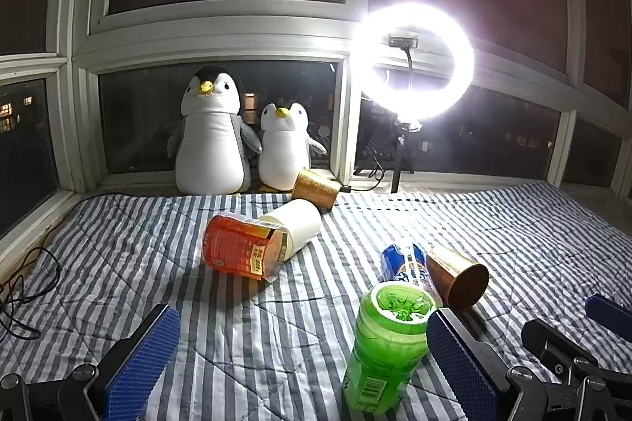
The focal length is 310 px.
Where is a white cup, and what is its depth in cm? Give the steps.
Pixel: (298, 222)
Opposite edges: (283, 205), (305, 245)
Span in pixels = √((305 - 283)² + (245 - 205)²) = 46 px
Real span ≈ 7.0 cm
Distance = focal length × real span / span in pixels = 310 × 7.0 / 46 = 47.2 cm
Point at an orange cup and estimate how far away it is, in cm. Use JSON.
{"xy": [243, 247], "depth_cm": 38.7}
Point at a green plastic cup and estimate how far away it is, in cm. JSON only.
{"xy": [382, 347], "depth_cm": 20.7}
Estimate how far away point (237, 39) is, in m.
0.605
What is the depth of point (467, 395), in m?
0.077
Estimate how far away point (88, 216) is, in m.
0.549
